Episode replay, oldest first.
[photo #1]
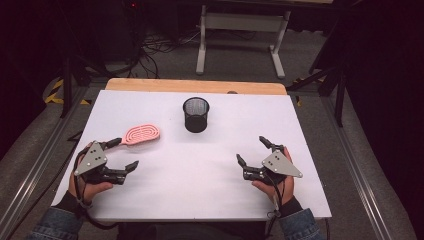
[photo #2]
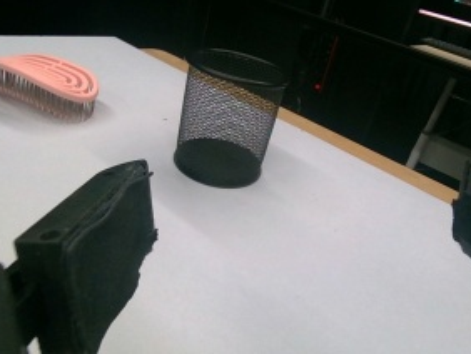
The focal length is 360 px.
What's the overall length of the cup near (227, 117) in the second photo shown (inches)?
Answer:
5.0 in
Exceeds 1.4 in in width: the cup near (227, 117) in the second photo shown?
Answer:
Yes
